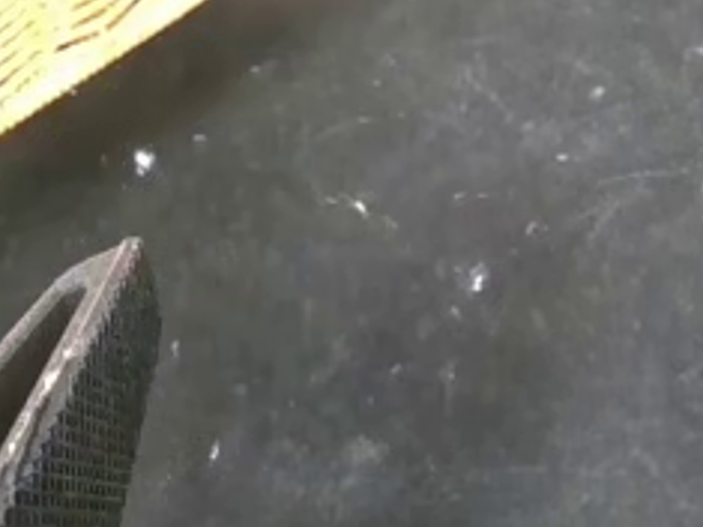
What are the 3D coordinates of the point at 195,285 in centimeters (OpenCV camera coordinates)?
(-3.7, 0.6, 24.0)

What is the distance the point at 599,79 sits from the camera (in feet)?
0.901

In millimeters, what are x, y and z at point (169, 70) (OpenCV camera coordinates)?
(-48, -51, 265)

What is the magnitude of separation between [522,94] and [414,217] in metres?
0.051

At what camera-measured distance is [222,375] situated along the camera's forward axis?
0.756ft

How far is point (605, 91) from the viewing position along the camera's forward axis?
27.3 cm

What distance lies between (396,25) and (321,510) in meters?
0.138

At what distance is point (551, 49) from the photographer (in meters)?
0.278

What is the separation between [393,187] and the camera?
0.837 feet

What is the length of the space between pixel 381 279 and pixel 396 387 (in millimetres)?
28

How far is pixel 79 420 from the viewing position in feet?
0.330

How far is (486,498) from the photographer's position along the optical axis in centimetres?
22.2

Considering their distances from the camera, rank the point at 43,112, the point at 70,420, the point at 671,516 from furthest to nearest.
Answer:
the point at 43,112 > the point at 671,516 > the point at 70,420

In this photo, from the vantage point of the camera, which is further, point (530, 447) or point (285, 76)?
point (285, 76)

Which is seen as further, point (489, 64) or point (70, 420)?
point (489, 64)

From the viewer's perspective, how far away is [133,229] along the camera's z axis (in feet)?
0.803

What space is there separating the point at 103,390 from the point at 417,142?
0.167 m

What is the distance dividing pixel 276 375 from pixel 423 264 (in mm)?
47

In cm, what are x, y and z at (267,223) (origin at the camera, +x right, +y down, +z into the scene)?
(-2.0, -1.0, 24.8)

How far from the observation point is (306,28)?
27.4 centimetres

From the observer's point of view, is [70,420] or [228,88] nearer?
[70,420]

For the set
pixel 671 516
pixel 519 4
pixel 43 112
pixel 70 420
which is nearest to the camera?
pixel 70 420

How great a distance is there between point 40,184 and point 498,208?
11.6 centimetres
